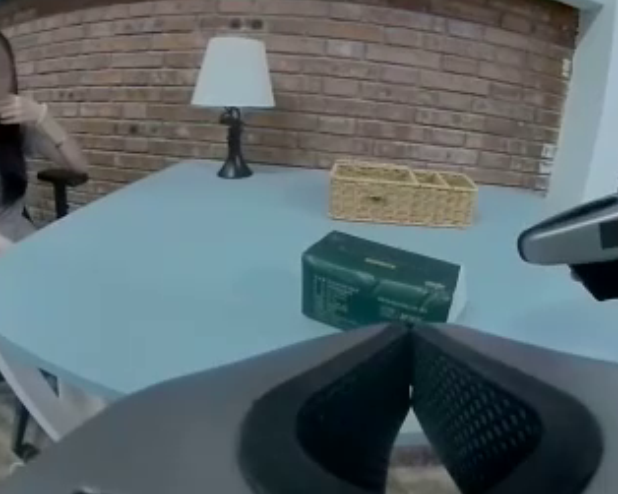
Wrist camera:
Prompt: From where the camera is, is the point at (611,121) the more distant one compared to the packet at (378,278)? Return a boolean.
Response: True

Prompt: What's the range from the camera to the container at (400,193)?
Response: Around 55.0 centimetres.

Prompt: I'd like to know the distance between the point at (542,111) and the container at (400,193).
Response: Around 67.8 centimetres.

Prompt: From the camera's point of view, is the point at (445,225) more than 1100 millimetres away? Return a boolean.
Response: False

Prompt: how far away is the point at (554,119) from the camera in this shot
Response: Around 69.6 centimetres.

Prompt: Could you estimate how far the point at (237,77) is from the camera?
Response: Around 67.7 centimetres.

